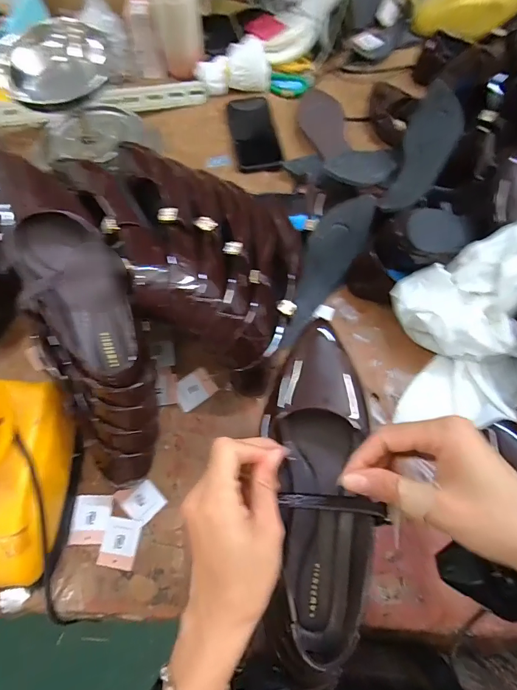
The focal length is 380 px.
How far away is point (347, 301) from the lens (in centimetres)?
53.2

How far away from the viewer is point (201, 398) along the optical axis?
48.3 cm

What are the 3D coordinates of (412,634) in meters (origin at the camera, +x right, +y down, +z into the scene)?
(0.158, 0.297, 0.391)

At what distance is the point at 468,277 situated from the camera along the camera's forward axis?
45.1 centimetres

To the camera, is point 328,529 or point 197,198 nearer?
point 328,529

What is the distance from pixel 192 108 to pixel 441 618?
825 mm

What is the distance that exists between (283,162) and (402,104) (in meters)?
0.213

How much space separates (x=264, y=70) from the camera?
2.252 ft

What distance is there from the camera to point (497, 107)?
1.777 feet

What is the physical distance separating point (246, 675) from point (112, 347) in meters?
0.291

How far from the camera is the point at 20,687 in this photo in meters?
1.043

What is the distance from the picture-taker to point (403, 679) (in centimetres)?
35.7

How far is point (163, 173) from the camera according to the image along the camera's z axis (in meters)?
0.447

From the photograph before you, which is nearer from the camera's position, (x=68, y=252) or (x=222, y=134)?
(x=68, y=252)

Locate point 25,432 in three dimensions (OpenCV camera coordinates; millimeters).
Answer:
(-236, 88, 385)

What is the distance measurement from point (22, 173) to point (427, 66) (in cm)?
73.0

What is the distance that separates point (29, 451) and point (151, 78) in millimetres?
722

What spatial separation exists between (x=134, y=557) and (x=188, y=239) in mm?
348

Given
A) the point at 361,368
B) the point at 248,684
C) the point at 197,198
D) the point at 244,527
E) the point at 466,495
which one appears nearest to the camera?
the point at 466,495

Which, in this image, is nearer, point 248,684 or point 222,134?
point 248,684

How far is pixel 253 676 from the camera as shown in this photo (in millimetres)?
280

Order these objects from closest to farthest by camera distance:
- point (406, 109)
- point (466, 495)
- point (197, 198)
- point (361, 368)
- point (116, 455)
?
point (466, 495) < point (116, 455) < point (197, 198) < point (361, 368) < point (406, 109)

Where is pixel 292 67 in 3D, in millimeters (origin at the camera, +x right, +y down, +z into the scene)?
(65, -535, 735)
